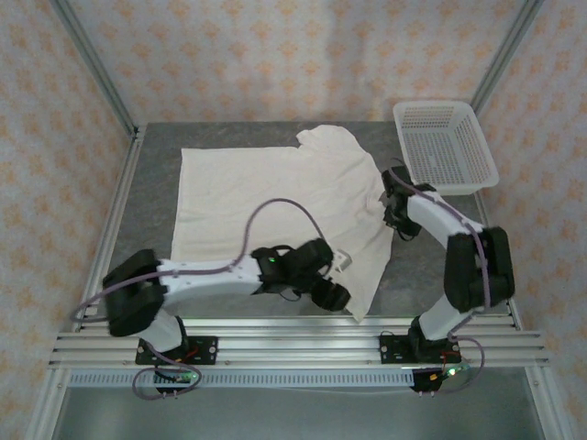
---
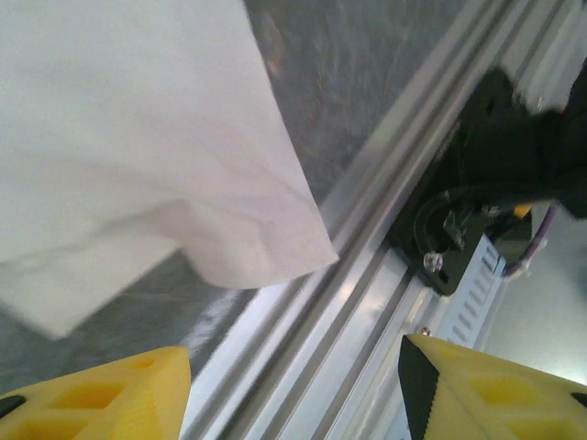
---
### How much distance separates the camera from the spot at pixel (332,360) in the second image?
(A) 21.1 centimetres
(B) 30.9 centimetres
(A) 21.1 centimetres

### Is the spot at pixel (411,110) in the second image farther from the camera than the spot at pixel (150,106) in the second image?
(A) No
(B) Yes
(B) Yes

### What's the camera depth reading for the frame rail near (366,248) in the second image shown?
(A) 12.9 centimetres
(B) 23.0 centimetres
(B) 23.0 centimetres

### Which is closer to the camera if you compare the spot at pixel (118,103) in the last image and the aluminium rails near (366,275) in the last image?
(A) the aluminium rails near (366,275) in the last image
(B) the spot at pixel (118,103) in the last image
(B) the spot at pixel (118,103) in the last image

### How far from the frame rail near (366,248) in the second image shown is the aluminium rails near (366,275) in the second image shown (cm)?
1.8 centimetres

